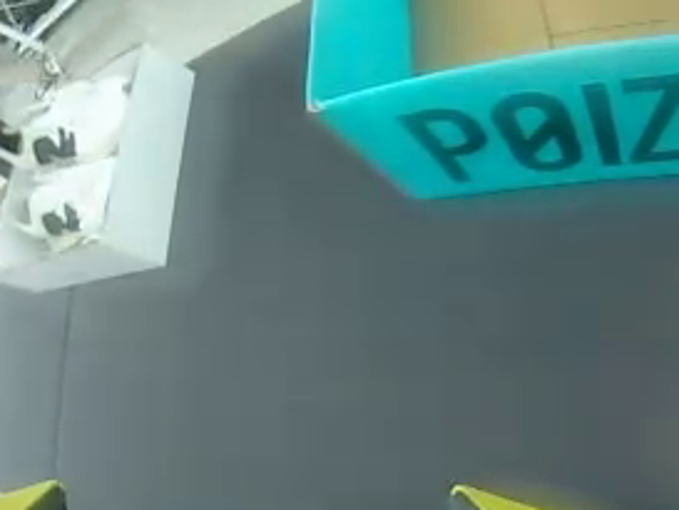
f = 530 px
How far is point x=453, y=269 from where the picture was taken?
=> Point x=453, y=269 sits about 41.9 cm away.
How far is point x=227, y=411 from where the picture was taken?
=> Point x=227, y=411 sits about 50.5 cm away.
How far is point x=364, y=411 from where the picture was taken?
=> Point x=364, y=411 sits about 42.6 cm away.
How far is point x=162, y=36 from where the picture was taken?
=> Point x=162, y=36 sits about 244.2 cm away.
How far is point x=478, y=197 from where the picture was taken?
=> Point x=478, y=197 sits about 42.2 cm away.
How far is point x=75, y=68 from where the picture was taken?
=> Point x=75, y=68 sits about 305.2 cm away.
